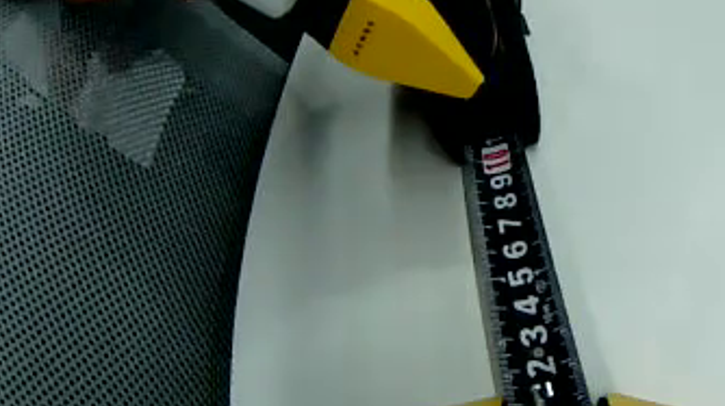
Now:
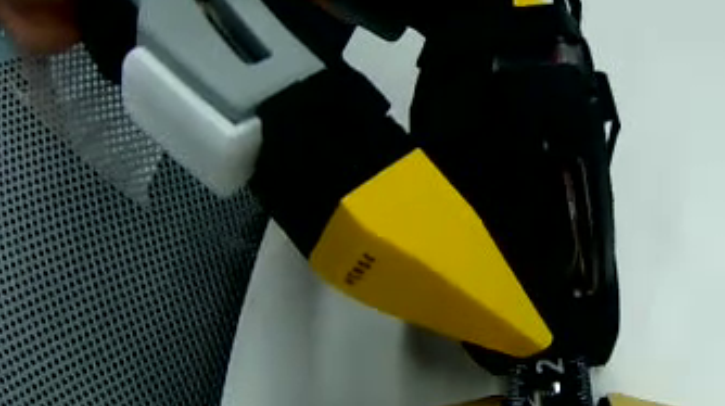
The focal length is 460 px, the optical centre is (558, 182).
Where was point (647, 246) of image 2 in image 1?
[567, 76]
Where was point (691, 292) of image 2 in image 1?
[602, 98]
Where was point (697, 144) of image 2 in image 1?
[602, 12]
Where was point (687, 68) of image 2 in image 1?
out of view
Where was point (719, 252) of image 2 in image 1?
[622, 73]
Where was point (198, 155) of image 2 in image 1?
out of view
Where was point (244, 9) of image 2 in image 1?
out of view
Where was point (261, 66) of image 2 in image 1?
out of view
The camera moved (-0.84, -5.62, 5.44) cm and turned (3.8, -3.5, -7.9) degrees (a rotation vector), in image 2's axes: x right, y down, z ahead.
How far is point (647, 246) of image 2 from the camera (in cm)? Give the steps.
In image 1: (567, 76)
Lens distortion: small
With the camera's turn undone = (567, 76) rotated by (-3.8, 3.5, 7.9) degrees = (607, 111)
Disparity in y = 111 - 246 = -135 px
Pixels from centre = 111 - 182 = -71 px
Depth = (focal length * move down - pixels from centre * move ahead) / disparity = (460 * (-5.62) - (-71) * 5.44) / (-135) = (-2585.2 - (-386.24)) / (-135) = -2198.96 / (-135) = 16.3 cm
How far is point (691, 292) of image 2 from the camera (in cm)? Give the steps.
In image 1: (602, 98)
Lens distortion: small
With the camera's turn undone = (602, 98) rotated by (-3.8, 3.5, 7.9) degrees = (639, 137)
Disparity in y = 137 - 292 = -155 px
Pixels from centre = 137 - 182 = -45 px
Depth = (focal length * move down - pixels from centre * move ahead) / disparity = (460 * (-5.62) - (-45) * 5.44) / (-155) = (-2585.2 - (-244.8)) / (-155) = -2340.4 / (-155) = 15.1 cm
